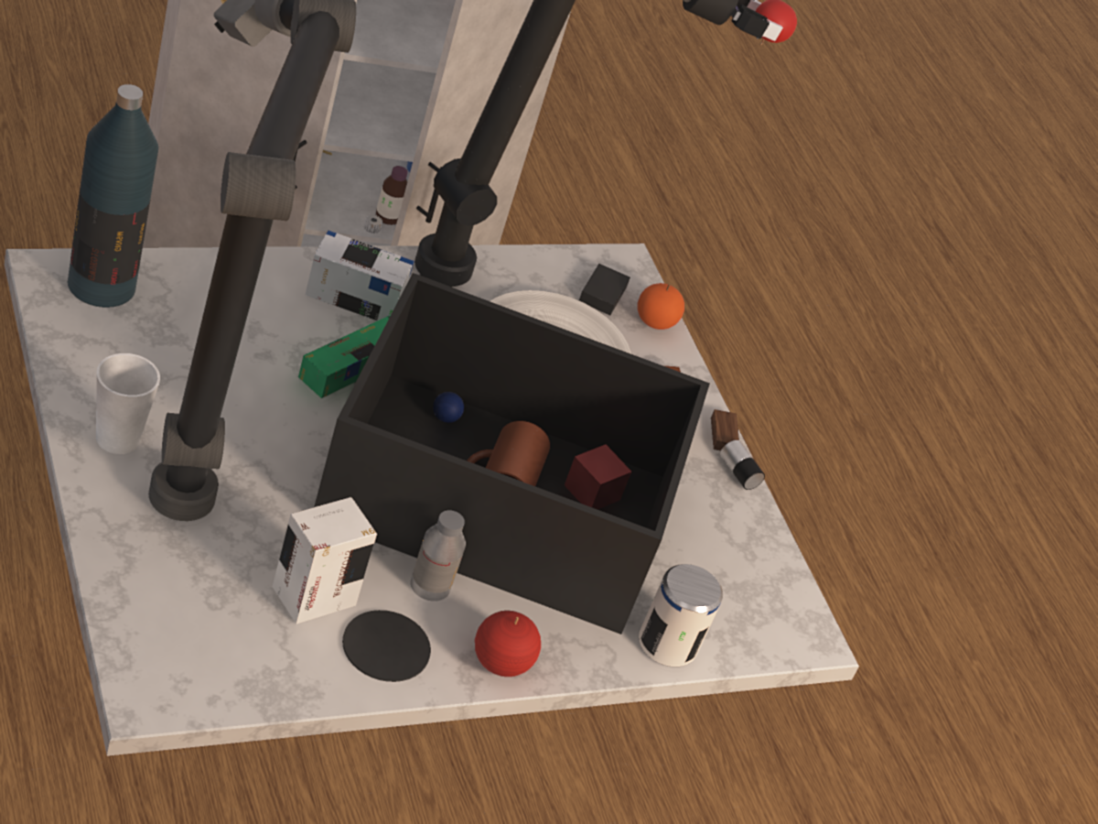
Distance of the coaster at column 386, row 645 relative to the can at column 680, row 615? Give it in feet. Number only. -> 1.1
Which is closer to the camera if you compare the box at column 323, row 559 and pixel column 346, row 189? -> box at column 323, row 559
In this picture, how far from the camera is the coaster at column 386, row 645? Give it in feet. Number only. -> 8.0
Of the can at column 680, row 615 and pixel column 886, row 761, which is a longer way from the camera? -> pixel column 886, row 761
